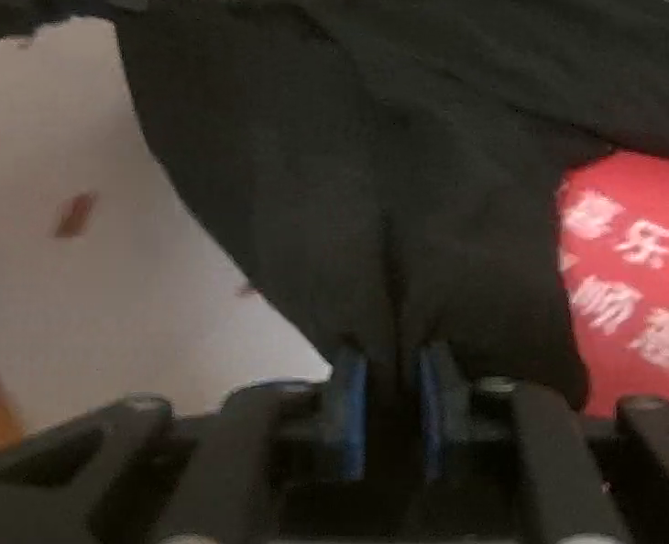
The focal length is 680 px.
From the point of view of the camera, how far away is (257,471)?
0.075 m

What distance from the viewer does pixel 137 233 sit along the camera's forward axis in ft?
1.264

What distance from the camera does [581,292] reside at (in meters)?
0.322

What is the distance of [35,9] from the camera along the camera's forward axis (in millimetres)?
331

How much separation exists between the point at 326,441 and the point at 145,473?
0.086 ft

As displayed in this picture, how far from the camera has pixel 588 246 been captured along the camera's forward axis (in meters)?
0.336

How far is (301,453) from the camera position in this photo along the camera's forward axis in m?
0.092

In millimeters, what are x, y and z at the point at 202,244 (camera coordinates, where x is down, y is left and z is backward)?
(-15, 73, -374)

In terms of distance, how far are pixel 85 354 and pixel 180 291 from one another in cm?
6.2

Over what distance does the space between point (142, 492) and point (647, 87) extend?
37.4cm

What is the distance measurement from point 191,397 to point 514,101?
0.239m

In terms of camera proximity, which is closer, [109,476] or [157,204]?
[109,476]

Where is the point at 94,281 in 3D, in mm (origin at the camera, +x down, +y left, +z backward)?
(7, 136, -370)

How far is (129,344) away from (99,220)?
0.314 feet

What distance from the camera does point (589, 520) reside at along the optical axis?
2.43 inches

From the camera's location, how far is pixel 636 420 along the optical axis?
8.2cm

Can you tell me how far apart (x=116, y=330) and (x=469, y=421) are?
0.938 ft

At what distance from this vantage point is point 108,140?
44.0 cm

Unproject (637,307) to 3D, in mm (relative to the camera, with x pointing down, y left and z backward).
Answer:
(20, -148, -310)
